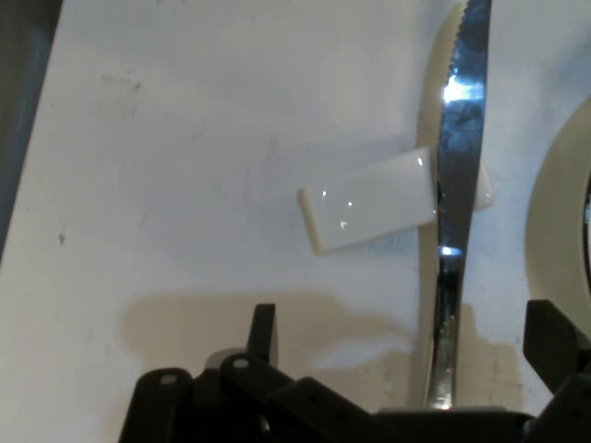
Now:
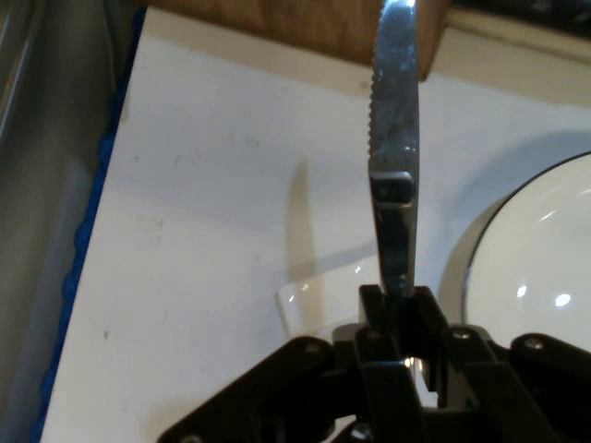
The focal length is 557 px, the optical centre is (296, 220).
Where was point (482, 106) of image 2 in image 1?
out of view
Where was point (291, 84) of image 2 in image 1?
out of view
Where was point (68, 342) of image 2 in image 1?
[10, 247]
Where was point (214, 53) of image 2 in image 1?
out of view
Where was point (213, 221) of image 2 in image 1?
[211, 88]
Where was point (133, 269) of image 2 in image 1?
[98, 150]
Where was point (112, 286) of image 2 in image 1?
[68, 173]
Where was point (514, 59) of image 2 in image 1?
out of view
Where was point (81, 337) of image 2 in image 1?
[27, 241]
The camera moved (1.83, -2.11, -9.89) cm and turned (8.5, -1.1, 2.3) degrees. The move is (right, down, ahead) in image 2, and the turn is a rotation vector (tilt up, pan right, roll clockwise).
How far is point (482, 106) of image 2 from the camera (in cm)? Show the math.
Match in image 1: out of view, so can't triangulate
Estimated depth ~ 35.5 cm
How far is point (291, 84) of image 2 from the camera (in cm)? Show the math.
Match in image 1: out of view, so can't triangulate
Estimated depth ~ 37.5 cm
